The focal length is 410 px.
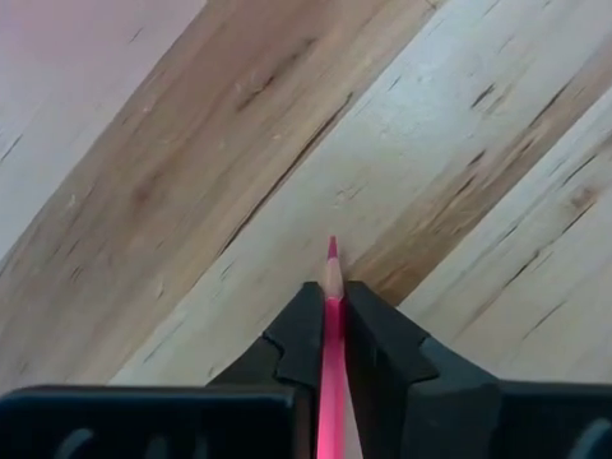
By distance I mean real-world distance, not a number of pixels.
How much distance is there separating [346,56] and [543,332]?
0.254 ft

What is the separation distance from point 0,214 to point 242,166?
2.37 inches

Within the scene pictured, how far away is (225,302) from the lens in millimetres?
99

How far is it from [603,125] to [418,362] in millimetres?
67

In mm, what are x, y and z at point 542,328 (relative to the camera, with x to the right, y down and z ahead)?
(55, 23, 96)

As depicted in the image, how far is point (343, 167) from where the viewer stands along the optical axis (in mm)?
92

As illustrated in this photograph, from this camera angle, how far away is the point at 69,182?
3.75 inches

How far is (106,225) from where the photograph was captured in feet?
0.32

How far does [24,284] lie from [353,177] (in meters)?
0.08

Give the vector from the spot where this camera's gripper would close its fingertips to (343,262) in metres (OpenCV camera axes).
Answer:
(0.000, -0.013, -0.014)

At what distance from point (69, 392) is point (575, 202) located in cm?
10.0

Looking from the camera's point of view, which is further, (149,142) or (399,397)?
(149,142)

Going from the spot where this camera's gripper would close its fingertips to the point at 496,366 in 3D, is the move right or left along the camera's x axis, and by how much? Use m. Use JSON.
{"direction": "right", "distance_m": 0.037}

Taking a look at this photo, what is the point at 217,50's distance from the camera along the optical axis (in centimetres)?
8.9

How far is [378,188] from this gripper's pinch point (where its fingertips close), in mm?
35

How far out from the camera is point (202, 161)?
93mm

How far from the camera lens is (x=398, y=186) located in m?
0.09

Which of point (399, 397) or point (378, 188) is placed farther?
point (378, 188)

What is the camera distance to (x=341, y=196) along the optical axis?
0.09 meters

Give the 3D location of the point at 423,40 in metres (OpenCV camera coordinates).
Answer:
(0.025, -0.040, 0.087)

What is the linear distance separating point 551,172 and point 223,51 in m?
0.08

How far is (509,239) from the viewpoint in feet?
0.31

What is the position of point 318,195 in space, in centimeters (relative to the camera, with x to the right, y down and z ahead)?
(0.3, -0.8, 9.3)
